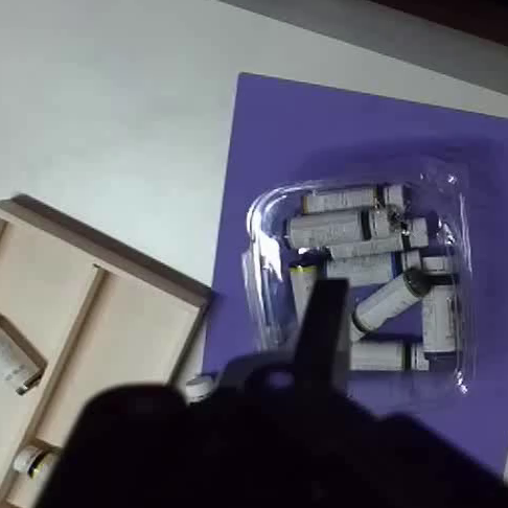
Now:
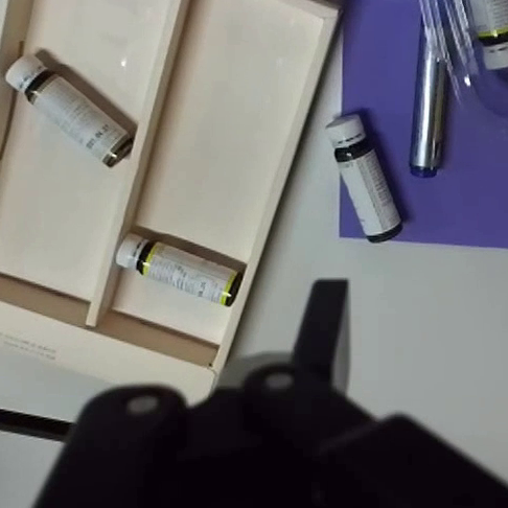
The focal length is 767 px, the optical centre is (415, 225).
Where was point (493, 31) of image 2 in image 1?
hidden
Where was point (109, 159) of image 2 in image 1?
[20, 389]
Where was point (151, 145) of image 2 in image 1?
[55, 382]
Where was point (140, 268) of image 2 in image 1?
[31, 473]
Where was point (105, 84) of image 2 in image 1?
[30, 333]
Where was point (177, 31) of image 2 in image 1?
[86, 306]
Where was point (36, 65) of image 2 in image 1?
out of view
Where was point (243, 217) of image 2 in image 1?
hidden
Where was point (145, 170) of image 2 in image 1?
[49, 398]
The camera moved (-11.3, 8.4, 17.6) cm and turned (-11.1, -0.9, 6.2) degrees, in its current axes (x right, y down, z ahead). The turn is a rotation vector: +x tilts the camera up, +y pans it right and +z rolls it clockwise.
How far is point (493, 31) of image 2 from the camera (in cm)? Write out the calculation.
Same point in image 1: hidden, so can't triangulate
Depth by eye ≈ 42.7 cm
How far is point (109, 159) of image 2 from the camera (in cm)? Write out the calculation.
Same point in image 1: (20, 389)
Lens distortion: small
Without the rotation = (20, 389) rotated by (11.1, 0.9, -6.2) degrees = (57, 277)
Disparity in y = 277 − 159 = 118 px
Pixels from centre = 277 − 225 = 52 px
Depth = (focal length × move down − pixels from centre × move ahead) ÷ disparity = (767 × 8.4 − 52 × 17.6) ÷ 118 = (6442.8 − 915.2) ÷ 118 = 5527.6 ÷ 118 = 46.8 cm
